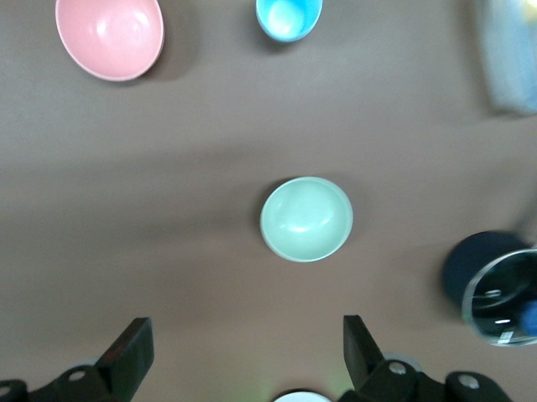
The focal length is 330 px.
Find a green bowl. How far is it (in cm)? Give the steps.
Location: (306, 219)
Opposite edges: (274, 251), (339, 186)
Size in pixels = √((339 - 274)² + (251 - 186)²) = 92 px
Real size ≈ 14.4 cm
Depth = focal length × real size / size in pixels = 330 × 14.4 / 92 = 51.7 cm
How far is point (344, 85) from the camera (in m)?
0.478
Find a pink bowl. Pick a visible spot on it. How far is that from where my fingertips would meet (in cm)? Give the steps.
Where the fingertips would meet: at (249, 320), depth ≈ 16.4 cm
Pink bowl: at (109, 35), depth ≈ 44.9 cm
Ahead = object depth - fingertip depth = 44.9 - 16.4 = 28.5 cm
Right of the fingertips ≈ -21.4 cm
Down from the fingertips ≈ -29.3 cm
Distance = √(ahead² + right² + down²) = √(28.5² + (-21.4)² + (-29.3)²) = 46.1 cm
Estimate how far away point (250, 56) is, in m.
0.468
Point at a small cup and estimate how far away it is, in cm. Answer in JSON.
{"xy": [288, 17], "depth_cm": 44.7}
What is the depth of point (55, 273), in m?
0.574
